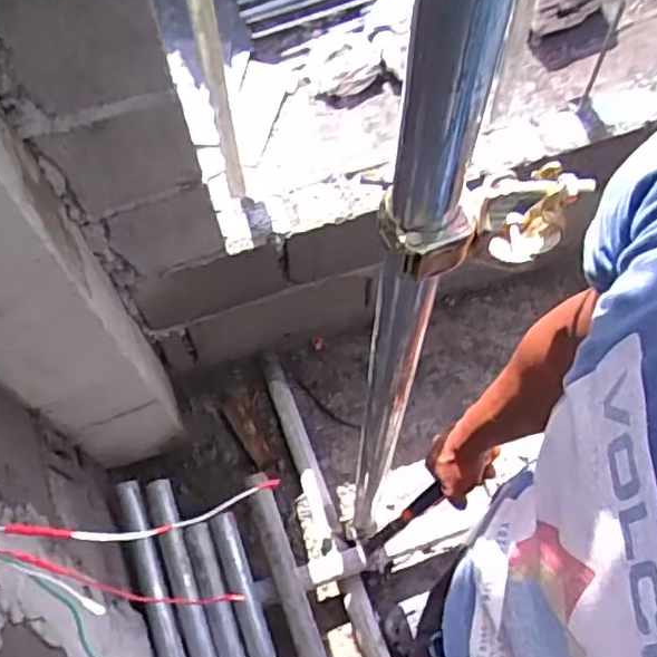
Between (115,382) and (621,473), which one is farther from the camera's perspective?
(115,382)

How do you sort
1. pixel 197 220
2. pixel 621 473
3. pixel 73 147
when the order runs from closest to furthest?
pixel 621 473
pixel 73 147
pixel 197 220

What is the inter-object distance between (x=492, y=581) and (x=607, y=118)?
4.059 ft

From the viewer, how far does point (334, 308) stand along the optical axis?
63.63 inches

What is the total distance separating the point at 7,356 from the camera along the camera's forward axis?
1.00m

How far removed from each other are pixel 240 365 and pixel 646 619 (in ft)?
4.69

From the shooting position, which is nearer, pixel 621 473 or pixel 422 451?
pixel 621 473

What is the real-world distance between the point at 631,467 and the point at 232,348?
1.36 meters

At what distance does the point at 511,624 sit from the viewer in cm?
37.6

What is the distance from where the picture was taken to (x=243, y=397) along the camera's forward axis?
1638mm

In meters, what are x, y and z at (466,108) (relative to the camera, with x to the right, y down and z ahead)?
(0.074, -0.117, 0.367)

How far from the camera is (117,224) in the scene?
110.8cm

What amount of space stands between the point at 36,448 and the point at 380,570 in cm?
72.6

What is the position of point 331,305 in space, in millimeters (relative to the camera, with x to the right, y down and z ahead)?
(7, -54, 1600)

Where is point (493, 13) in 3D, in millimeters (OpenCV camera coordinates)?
(75, -143, 314)

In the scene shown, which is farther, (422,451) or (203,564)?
(422,451)

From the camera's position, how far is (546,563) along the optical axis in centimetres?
34.9

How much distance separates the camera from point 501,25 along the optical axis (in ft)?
1.06

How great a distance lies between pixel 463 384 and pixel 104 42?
1.14 meters

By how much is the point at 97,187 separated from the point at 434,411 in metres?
0.97

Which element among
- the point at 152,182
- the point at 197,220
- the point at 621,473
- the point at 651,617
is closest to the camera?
the point at 651,617

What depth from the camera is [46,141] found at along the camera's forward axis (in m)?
0.92

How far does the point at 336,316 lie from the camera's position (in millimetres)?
1647
